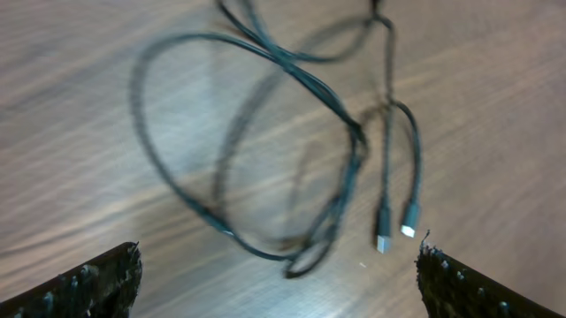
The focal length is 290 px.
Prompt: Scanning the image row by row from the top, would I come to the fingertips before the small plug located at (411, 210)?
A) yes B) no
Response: B

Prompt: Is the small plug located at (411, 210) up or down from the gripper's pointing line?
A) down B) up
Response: A

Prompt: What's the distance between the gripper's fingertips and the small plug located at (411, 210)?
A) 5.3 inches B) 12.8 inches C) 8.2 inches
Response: C

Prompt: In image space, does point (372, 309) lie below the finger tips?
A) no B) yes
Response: B

